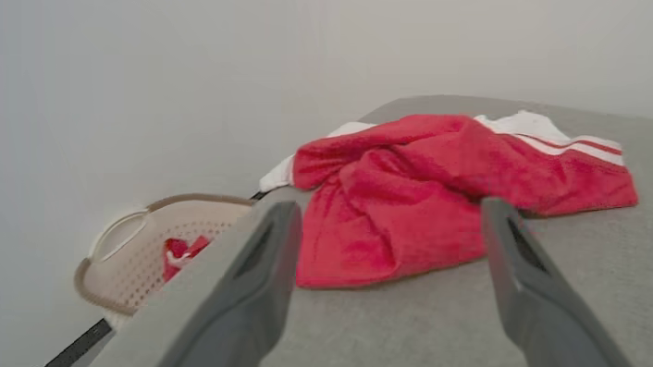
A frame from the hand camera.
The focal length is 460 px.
Input: Need depth of the spot at pixel (587, 335) from the camera.
[A] 1.6 in
[B] 4.2 in
[C] 2.6 in
[D] 6.9 in
Output: [C]
Input: Please report the distance between the lens and the garment at (409, 178).
[A] 12.6 in
[B] 27.7 in
Output: [A]
Input: what depth is the spot at pixel (380, 45) at
[A] 28.3 in
[B] 2.8 in
[C] 6.0 in
[D] 13.0 in
Output: [A]
Input: Camera distance of the spot at pixel (351, 332)?
[A] 10.9 in
[B] 7.0 in
[C] 4.5 in
[D] 16.9 in
Output: [A]
Input: How far does the camera sit from the spot at pixel (421, 228)?
[A] 5.2 in
[B] 11.0 in
Output: [B]
Input: Compute the norm of the vector from the garment at (409, 178) to the spot at pixel (572, 143).
[A] 2.7 in
[B] 5.0 in
[C] 9.0 in
[D] 16.3 in
Output: [B]
